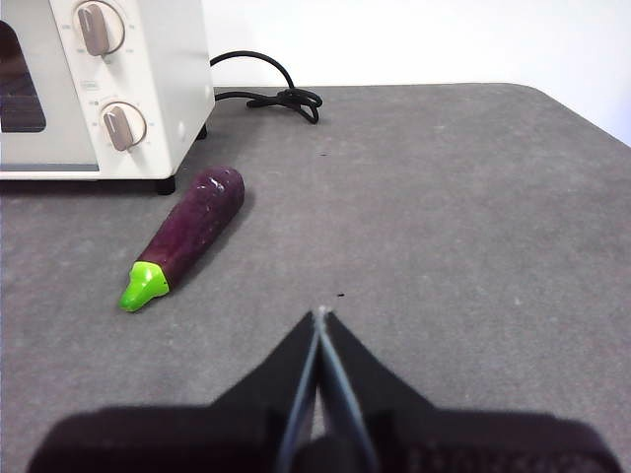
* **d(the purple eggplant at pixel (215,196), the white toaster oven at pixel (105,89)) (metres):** 0.12
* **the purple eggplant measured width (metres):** 0.03
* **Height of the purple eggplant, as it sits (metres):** 0.04
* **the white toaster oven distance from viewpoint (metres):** 0.35
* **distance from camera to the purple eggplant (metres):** 0.36
